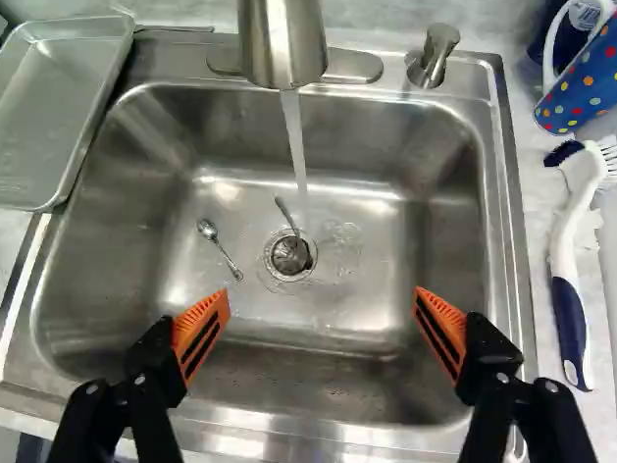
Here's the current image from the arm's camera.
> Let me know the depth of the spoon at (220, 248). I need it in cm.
About 50.5 cm.
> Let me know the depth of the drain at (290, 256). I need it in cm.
About 50.0 cm.
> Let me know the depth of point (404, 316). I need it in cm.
About 42.5 cm.
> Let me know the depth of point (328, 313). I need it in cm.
About 45.4 cm.
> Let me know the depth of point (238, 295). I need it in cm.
About 48.0 cm.
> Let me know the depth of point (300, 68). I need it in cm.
About 13.2 cm.
